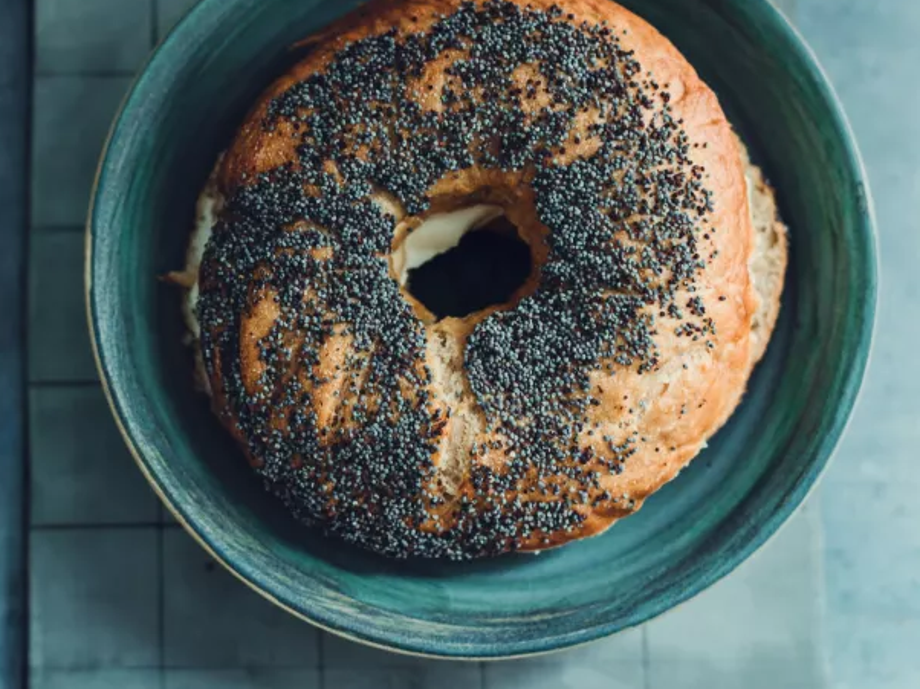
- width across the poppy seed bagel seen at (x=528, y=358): 4 in
